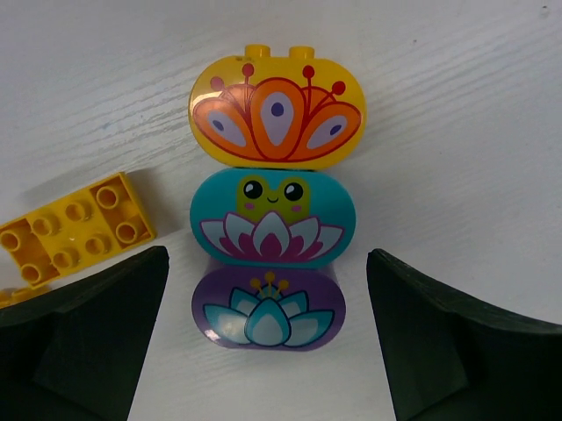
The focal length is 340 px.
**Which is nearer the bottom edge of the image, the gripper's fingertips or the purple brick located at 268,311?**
the purple brick located at 268,311

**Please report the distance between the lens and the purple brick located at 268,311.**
13.9 centimeters

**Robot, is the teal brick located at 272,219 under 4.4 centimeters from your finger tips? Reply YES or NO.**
YES

